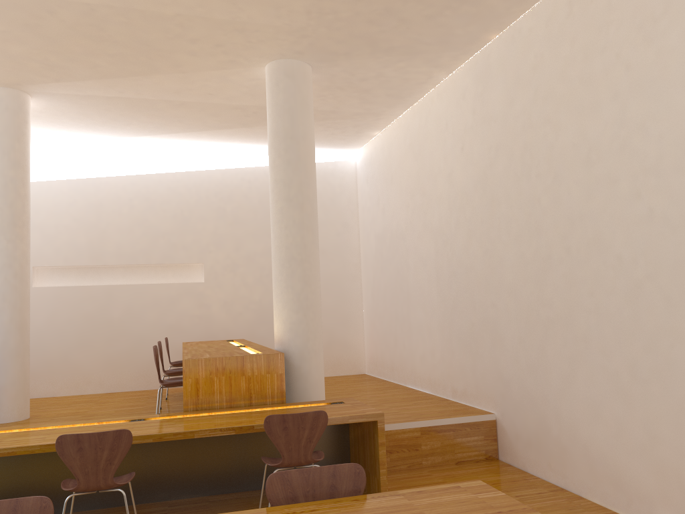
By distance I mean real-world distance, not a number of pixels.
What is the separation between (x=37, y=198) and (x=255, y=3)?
4.75 meters

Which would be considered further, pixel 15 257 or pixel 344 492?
pixel 15 257

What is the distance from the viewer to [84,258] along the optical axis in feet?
25.2

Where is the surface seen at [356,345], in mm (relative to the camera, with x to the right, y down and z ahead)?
(206, 1261, 8507)

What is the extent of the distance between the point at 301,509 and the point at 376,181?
241 inches

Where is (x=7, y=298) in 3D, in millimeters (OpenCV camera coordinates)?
(-3224, 395, 5702)

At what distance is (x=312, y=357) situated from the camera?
508 centimetres

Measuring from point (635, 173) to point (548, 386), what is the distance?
1.66 metres

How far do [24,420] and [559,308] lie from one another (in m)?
4.97

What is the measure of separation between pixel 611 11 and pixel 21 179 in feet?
17.7

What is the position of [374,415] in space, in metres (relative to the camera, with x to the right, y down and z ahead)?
(0.21, 1.05, 3.92)

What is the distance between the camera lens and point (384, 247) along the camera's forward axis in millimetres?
7617

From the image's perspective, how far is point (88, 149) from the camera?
794 centimetres

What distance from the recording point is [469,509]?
1.99 meters

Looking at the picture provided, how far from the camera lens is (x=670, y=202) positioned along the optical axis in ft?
10.4

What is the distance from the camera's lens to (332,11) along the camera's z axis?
446 centimetres

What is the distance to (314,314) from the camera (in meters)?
5.13

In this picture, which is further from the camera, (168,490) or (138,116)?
(138,116)

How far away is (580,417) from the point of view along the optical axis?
3916 mm

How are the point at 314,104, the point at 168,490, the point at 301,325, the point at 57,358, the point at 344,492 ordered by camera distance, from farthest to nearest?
the point at 57,358 > the point at 314,104 > the point at 301,325 > the point at 168,490 > the point at 344,492

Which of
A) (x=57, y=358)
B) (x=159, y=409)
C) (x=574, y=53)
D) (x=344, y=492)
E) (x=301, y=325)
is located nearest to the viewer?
(x=344, y=492)

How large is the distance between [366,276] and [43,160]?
4.58 m

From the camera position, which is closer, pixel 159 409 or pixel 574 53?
pixel 574 53
